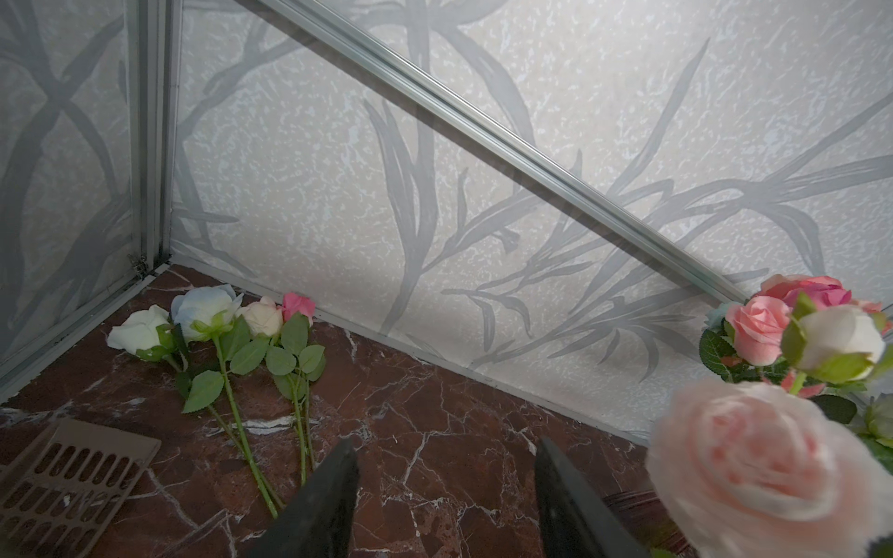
The thin green rose stem seen at (256, 471) lies ahead of the gripper tips, along the gripper axis, by 6.4 inches.
Pointing the TCP at the thin green rose stem seen at (256, 471) means moving it in the image down.
The gripper's remaining advance to be level with the pink rose seen at (758, 320) is 7.2 inches.
The lateral move that lines the hand up with the thin green rose stem seen at (256, 471) is 8.2 inches to the left.
For the fingers to line up with the pink rose seen at (758, 320), the hand should shift 11.8 inches to the right.
